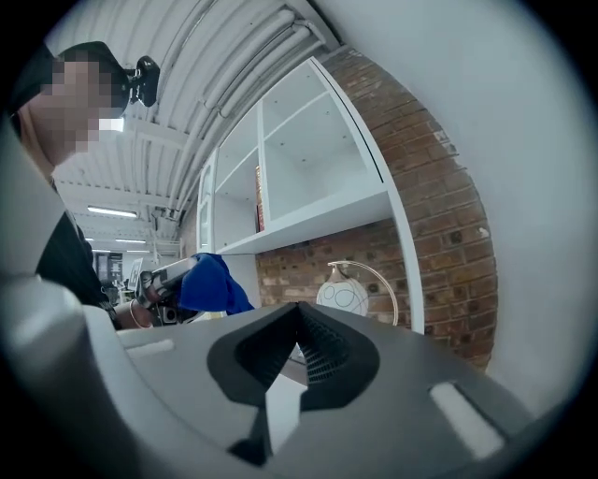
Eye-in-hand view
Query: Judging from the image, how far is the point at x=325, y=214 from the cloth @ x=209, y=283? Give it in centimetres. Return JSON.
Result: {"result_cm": 24.8}
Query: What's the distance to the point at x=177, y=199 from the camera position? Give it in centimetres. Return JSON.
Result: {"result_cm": 209.3}
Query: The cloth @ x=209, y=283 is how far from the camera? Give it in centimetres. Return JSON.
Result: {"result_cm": 20.1}
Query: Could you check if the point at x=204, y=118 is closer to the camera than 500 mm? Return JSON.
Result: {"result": false}
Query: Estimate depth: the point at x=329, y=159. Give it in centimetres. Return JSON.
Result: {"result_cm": 54.2}
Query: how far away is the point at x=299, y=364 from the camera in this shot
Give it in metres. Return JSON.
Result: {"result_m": 0.362}
